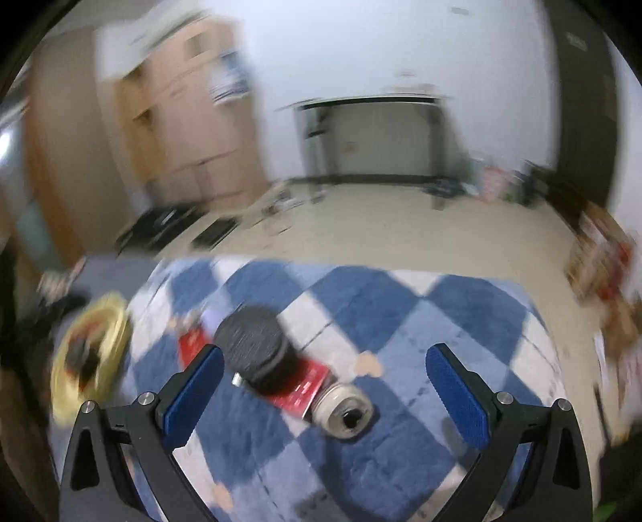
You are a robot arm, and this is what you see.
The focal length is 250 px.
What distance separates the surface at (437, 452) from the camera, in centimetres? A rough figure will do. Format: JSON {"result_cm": 17}
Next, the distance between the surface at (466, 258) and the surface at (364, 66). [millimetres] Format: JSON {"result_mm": 1546}
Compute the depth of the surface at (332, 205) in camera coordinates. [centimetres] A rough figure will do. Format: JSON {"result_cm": 175}
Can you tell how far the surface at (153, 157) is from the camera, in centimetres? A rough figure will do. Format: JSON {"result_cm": 193}
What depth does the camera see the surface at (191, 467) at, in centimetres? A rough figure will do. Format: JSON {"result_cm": 20}
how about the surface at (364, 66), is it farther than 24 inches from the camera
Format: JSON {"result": true}
